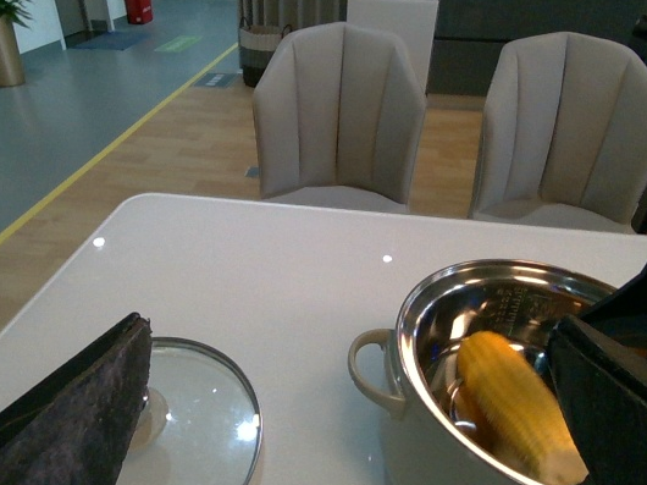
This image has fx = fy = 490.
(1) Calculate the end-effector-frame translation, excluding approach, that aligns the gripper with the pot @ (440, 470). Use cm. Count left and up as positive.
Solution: [-8.6, -24.0]
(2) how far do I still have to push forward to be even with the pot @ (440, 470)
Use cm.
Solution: 12.6
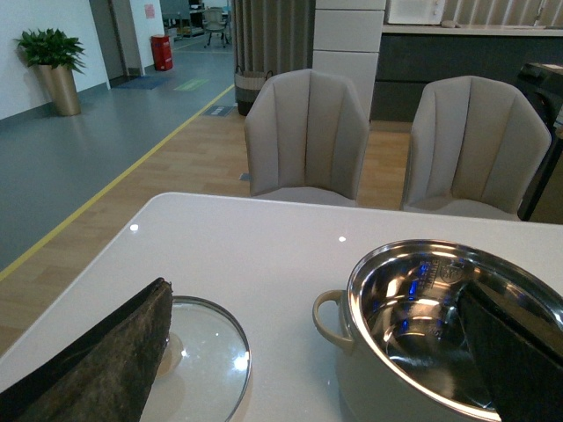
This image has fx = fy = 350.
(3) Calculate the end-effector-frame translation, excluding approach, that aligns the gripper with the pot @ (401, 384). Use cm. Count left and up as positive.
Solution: [-9.7, -21.0]
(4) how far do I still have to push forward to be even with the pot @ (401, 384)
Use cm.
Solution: 11.3
